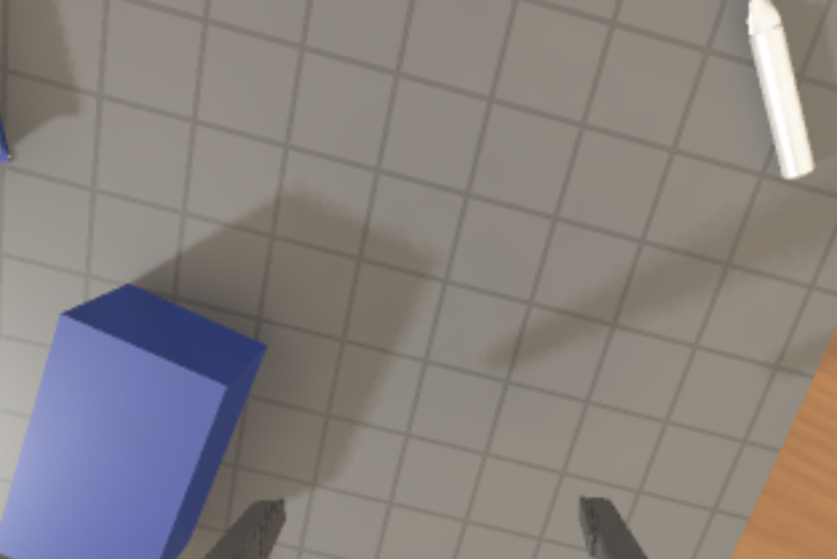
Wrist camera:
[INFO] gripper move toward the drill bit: right by 70 millimetres / up by 103 millimetres / forward by 24 millimetres
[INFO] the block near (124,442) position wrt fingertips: left by 69 millimetres / up by 14 millimetres / forward by 5 millimetres
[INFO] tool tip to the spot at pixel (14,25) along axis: 34 millimetres
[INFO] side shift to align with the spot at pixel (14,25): left by 92 millimetres
